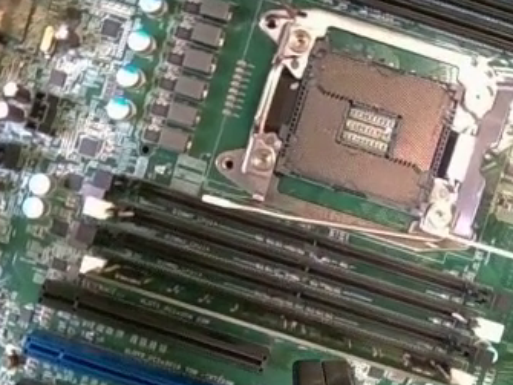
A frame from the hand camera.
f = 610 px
- the empty CPU socket real width (millimetres): 57
- distance from camera to the empty CPU socket (millimetres): 229
